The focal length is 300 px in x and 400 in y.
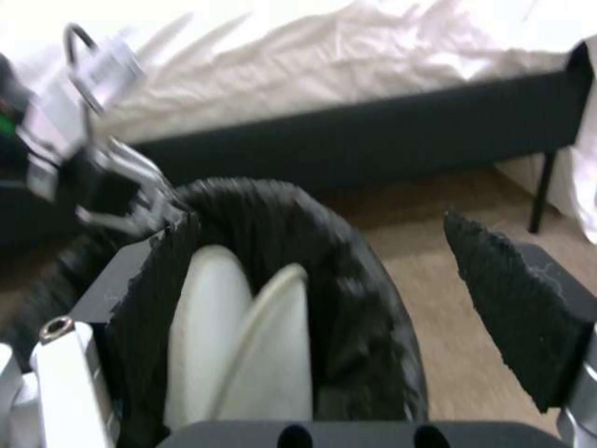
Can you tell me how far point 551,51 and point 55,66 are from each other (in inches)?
37.61

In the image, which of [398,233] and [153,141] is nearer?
[153,141]

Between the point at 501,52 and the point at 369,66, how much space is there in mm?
262

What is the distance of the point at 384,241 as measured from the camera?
87.9 centimetres

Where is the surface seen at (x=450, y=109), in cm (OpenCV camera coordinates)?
(32.4, -18.7, 64.7)

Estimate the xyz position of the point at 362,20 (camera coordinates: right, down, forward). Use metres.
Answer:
(0.118, -0.285, 0.559)

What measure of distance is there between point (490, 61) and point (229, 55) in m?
0.514

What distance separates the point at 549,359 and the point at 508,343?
0.014 meters

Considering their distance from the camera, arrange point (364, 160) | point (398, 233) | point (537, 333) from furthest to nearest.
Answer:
point (398, 233) > point (364, 160) > point (537, 333)

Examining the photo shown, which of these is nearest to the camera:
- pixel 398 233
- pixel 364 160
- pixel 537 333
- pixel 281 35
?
pixel 537 333

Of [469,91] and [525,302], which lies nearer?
[525,302]

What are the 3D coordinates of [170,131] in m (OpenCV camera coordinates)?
(-0.264, -0.145, 0.617)

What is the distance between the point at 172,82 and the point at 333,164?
35.2cm

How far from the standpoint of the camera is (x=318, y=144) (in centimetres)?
66.4

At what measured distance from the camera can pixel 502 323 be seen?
9.4 centimetres

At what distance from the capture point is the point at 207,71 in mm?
567

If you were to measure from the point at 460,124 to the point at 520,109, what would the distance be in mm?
128

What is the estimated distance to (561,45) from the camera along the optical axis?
1.907 ft

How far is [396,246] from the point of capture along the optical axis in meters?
0.853

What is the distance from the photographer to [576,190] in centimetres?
73.4

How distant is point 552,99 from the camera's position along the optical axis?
2.112ft

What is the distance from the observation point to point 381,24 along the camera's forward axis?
0.564 meters
